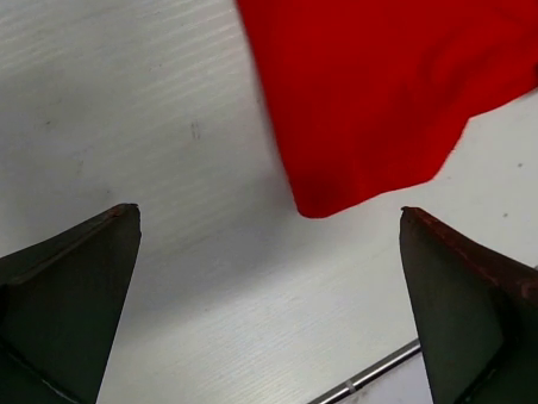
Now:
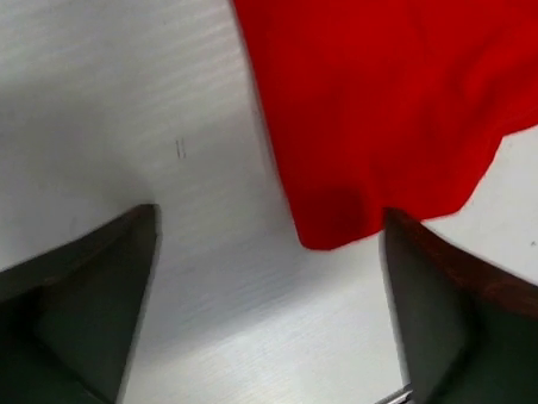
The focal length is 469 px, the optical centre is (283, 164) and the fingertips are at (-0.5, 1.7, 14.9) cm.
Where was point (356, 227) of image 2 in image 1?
[346, 197]
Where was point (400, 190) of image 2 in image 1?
[381, 164]
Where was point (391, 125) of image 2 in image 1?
[371, 109]
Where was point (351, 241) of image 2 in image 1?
[342, 209]
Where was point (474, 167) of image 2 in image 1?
[443, 144]
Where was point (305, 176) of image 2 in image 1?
[301, 153]
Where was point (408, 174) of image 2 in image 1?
[388, 150]
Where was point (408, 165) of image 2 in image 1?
[388, 142]
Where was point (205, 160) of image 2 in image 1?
[215, 140]
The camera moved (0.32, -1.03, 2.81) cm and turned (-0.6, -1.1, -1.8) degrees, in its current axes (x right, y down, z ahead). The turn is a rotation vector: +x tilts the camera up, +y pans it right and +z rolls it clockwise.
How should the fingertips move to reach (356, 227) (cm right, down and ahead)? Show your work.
Match in image 1: (346, 197)
Lens distortion: small
With the camera's turn undone = (346, 197) rotated by (0.6, 1.1, 1.8) degrees = (354, 194)
Shift in y = 194 − 227 = -33 px
Pixels from centre = 194 − 164 = 30 px
Depth = (focal length × move down − pixels from centre × move ahead) ÷ shift = (469 × (-1.03) − 30 × 2.81) ÷ (-33) = (-483.07 − 84.3) ÷ (-33) = -567.37 ÷ (-33) = 17.2 cm
Right of the camera = (x − centre x) × depth ÷ focal length = (356 − 283) × 17.2 ÷ 469 = 2.7 cm
Down from the camera = (y − centre y) × depth ÷ focal length = (227 − 164) × 17.2 ÷ 469 = 2.3 cm
From the fingertips = (right, down, depth) − fingertips = (2.7, 2.3, 17.2) − (-0.5, 1.7, 14.9) = (3.2, 0.6, 2.3) cm
Between the fingers? no
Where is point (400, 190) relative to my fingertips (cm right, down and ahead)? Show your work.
Match in image 1: (381, 164)
Lens distortion: small
With the camera's turn undone = (381, 164) rotated by (0.6, 1.1, 1.8) degrees = (390, 162)
Shift in y = 162 − 190 = -28 px
Pixels from centre = 162 − 164 = -2 px
Depth = (focal length × move down − pixels from centre × move ahead) ÷ shift = (469 × (-1.03) − (-2) × 2.81) ÷ (-28) = (-483.07 − (-5.62)) ÷ (-28) = -477.45 ÷ (-28) = 17.1 cm
Right of the camera = (x − centre x) × depth ÷ focal length = (400 − 283) × 17.1 ÷ 469 = 4.3 cm
Down from the camera = (y − centre y) × depth ÷ focal length = (190 − 164) × 17.1 ÷ 469 = 0.9 cm
From the fingertips = (right, down, depth) − fingertips = (4.3, 0.9, 17.1) − (-0.5, 1.7, 14.9) = (4.8, -0.8, 2.2) cm
Between the fingers? no
